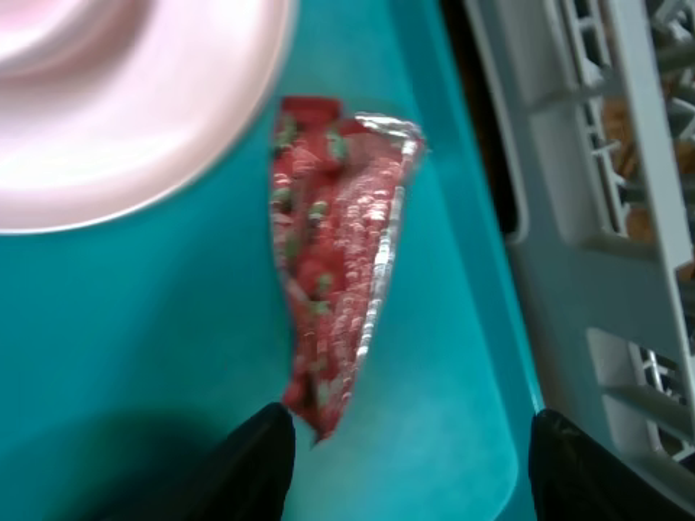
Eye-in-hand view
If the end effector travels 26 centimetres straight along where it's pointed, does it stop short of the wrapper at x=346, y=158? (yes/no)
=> no
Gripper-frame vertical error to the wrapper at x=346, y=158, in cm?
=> 2.9 centimetres up
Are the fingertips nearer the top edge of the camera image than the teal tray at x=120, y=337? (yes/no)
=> no
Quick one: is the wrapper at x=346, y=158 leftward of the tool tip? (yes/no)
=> yes
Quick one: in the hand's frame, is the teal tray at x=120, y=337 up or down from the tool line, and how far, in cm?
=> 3.9 centimetres down
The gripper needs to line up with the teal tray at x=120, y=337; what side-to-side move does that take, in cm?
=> 11.9 centimetres to the left
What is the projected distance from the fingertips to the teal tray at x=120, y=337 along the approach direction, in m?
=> 0.086 metres
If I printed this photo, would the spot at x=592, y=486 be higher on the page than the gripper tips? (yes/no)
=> no
